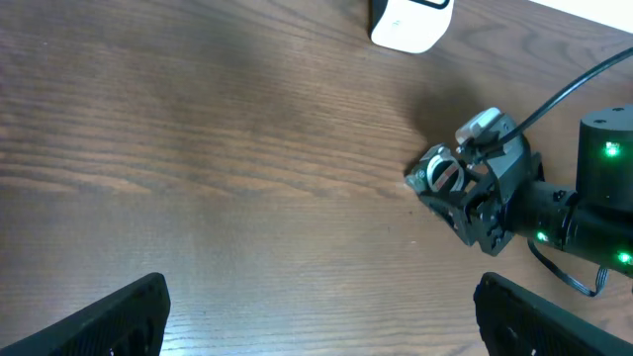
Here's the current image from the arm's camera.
In the actual world, pixel (351, 298) is how far from pixel (30, 53), in m? Leave out the unit. -> 0.388
In the actual world, pixel (345, 141) is how far from pixel (576, 50), in m? Leave out the unit. -> 0.505
In the actual world, pixel (416, 129) is how far from pixel (339, 121), in m? Leave out the unit. -> 0.110
depth of pixel (339, 121)
Measure in m. Leave out the unit. -> 0.382
At what distance from the camera does pixel (30, 53) appear, in m? Leave out the unit. -> 0.286
How far does pixel (351, 298) lie from the point of view of this shot, in m? Leave out the unit. -> 0.352
What's the camera depth reading for pixel (576, 50), in m? Leave out the unit. -> 0.570
